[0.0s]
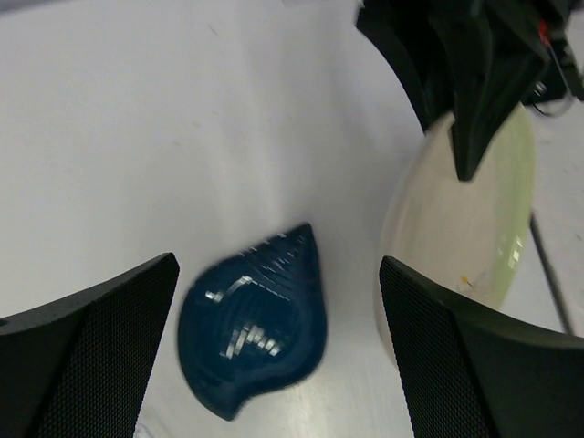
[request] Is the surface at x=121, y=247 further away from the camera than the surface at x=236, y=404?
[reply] yes
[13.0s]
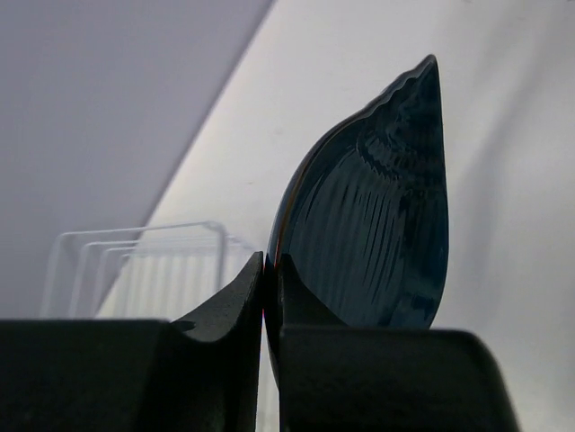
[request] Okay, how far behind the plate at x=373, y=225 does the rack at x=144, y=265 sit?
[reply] roughly 37.0cm
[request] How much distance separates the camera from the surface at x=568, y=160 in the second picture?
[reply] roughly 32.6cm
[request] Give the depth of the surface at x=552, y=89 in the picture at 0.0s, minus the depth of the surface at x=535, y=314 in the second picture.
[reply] 11.2cm
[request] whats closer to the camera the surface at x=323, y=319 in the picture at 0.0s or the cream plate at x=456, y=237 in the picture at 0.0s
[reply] the cream plate at x=456, y=237 in the picture at 0.0s
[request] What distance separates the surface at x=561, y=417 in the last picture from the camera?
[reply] roughly 28.5cm
